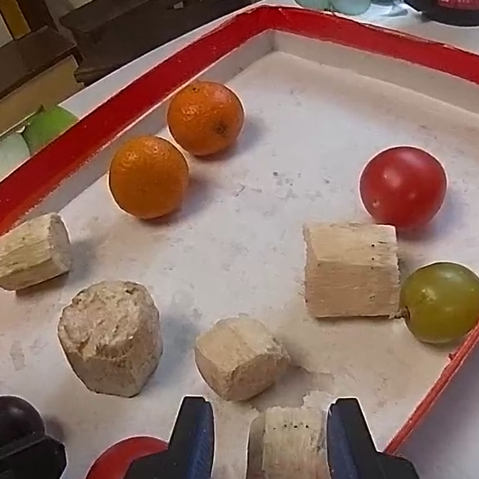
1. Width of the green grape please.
27 mm.
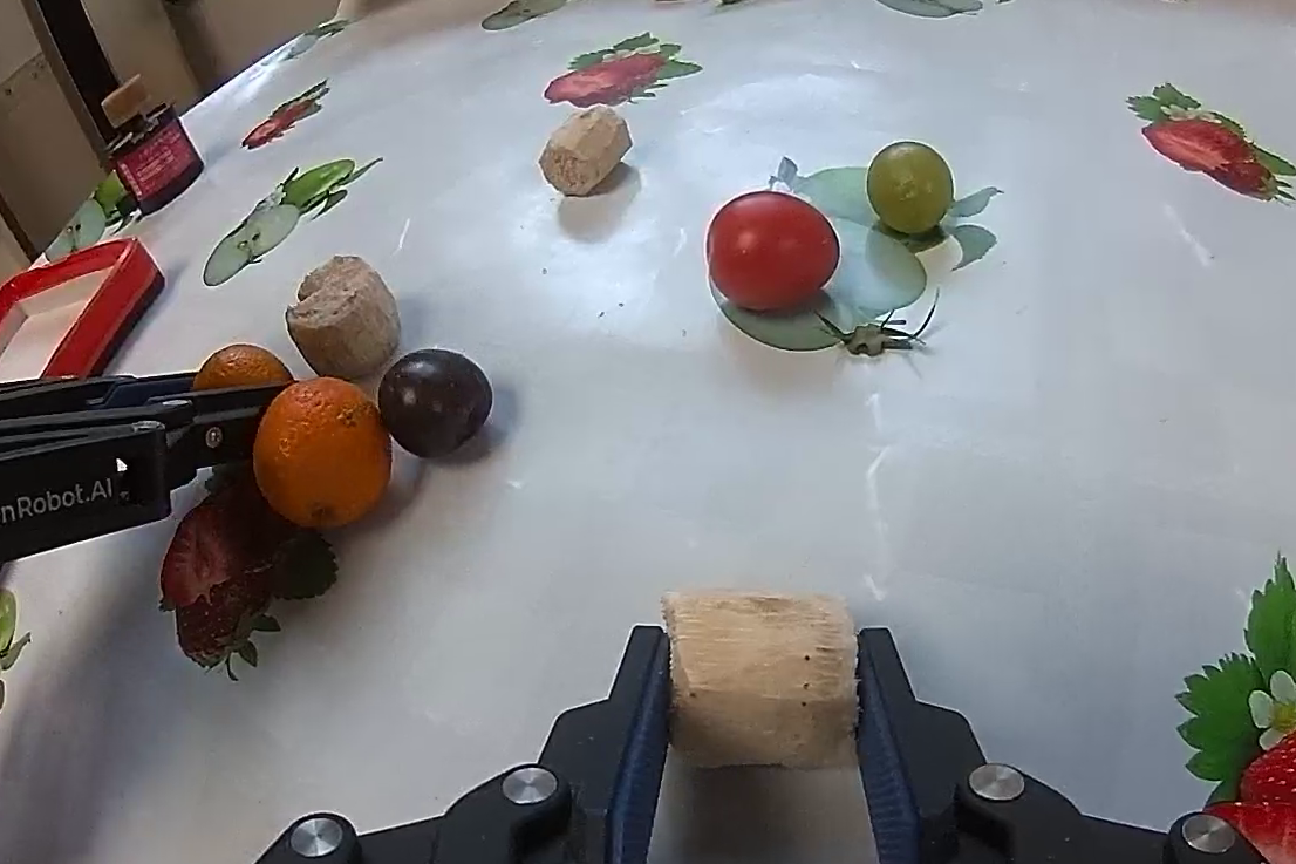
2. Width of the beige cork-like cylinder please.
28 mm.
